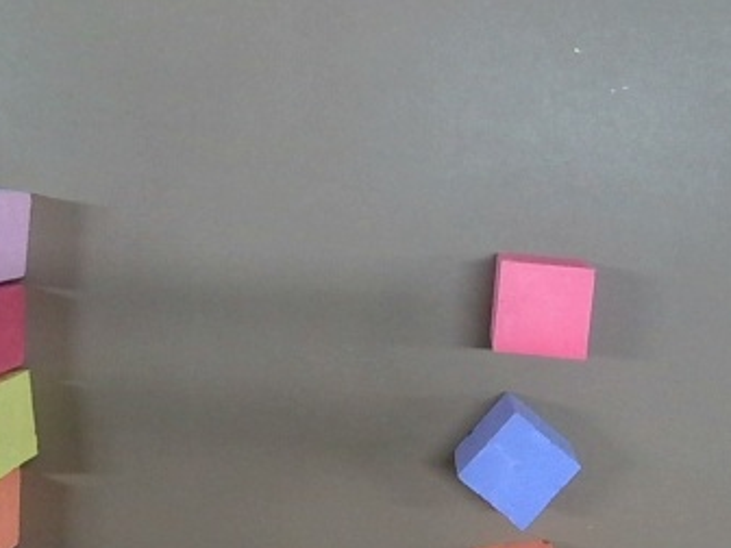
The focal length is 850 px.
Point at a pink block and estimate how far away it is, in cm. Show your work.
Pixel: (542, 312)
Endpoints: (538, 356), (547, 258)
Span in the image = sqrt((547 - 538)^2 + (356 - 258)^2) = 98 px
Real span: about 6.2 cm
Distance from the camera = focal length * real span / span in the image = 850 * 6.2 / 98 = 53.8 cm
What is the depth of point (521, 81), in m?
0.566
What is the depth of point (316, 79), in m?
0.569
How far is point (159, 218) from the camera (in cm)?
58.6
